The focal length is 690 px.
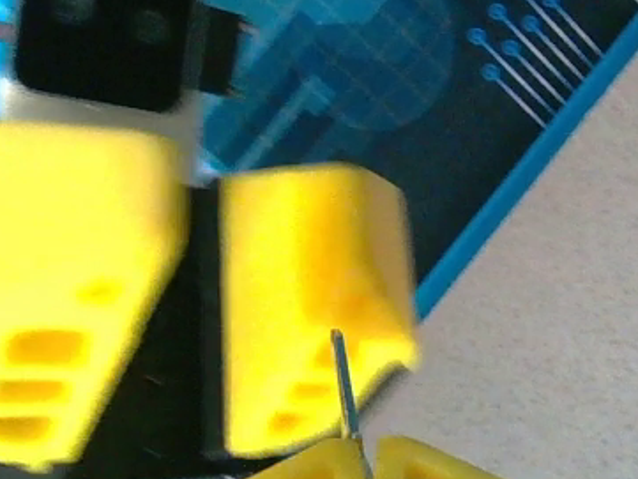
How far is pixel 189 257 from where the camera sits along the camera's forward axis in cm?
16.8

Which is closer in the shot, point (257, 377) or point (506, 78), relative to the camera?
point (257, 377)

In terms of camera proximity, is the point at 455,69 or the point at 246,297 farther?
the point at 455,69

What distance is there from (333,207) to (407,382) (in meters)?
0.588

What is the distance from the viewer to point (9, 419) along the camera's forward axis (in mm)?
114

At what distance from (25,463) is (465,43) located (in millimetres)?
725

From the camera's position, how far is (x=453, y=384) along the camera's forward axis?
23.84 inches

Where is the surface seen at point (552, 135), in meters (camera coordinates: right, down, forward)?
(0.267, -0.119, 0.774)

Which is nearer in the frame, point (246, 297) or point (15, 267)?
point (15, 267)

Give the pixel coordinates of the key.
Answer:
[345, 387]

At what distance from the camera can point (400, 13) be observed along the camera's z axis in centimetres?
74.3

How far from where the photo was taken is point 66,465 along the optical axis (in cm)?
13.6

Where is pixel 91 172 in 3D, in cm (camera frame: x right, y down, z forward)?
(-2.8, -0.8, 8.8)

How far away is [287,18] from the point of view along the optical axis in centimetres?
72.1

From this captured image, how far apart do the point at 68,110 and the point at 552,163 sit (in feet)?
2.075

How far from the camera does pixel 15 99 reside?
0.159 m

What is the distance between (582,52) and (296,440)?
0.776m

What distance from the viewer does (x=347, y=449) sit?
0.087m
